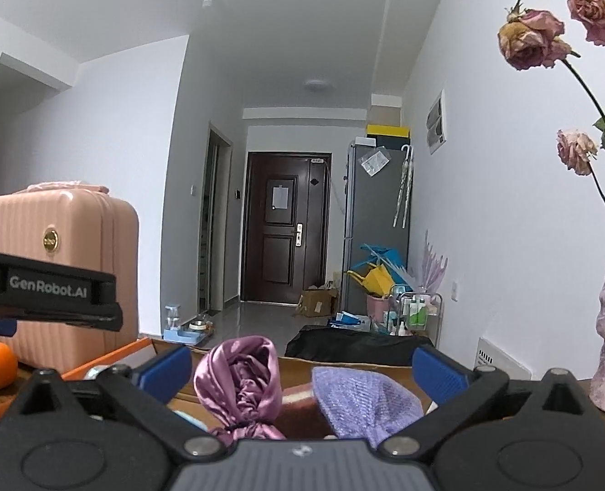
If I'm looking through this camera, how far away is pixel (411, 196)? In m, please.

2.79

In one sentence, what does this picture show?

It shows a view from a gripper of purple fabric items in a cardboard box, with a pink suitcase to the left and a hallway leading to a dark door behind.

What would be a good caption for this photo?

A gripper faces a box of soft items in a white-walled home with a dark front door.

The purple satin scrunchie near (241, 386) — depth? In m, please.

0.18

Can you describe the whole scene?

A gripper with blue pads reaches towards an open cardboard box holding a shiny purple satin item and a lilac textured cloth. A pink suitcase stands on the left and dried pink flowers are on the right. Behind them is a white-walled home with a dark front door, a tall grey fridge and assorted household items.

